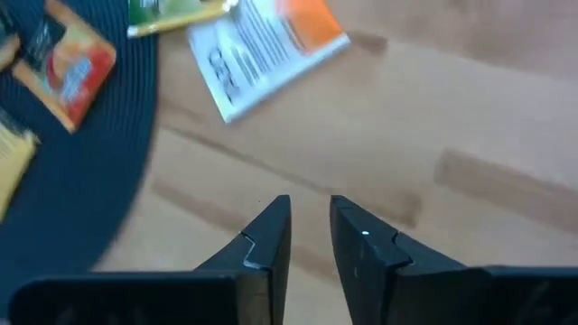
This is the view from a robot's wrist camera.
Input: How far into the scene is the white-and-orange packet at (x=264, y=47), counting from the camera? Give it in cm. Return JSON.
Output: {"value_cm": 16.7}
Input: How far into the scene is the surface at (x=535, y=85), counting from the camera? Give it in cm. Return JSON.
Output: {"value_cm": 13.3}
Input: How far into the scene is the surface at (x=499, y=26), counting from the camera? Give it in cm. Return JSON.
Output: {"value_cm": 13.7}
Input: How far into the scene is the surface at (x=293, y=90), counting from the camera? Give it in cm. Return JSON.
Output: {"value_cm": 16.6}
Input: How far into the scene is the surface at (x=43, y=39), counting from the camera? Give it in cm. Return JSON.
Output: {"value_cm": 21.6}
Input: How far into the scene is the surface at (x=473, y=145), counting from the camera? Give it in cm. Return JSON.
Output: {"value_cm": 14.0}
